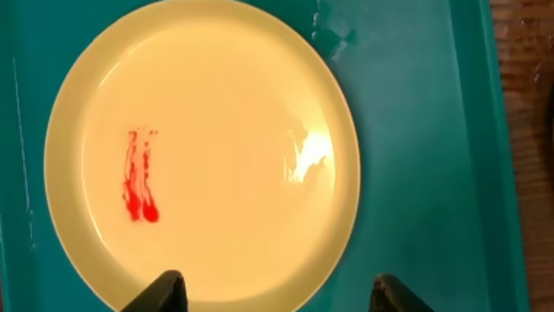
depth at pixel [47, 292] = 12 inches.
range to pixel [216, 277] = 11 inches.
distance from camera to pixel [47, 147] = 11 inches.
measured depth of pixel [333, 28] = 10 inches.
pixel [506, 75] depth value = 9 inches.
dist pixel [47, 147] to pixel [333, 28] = 7 inches.
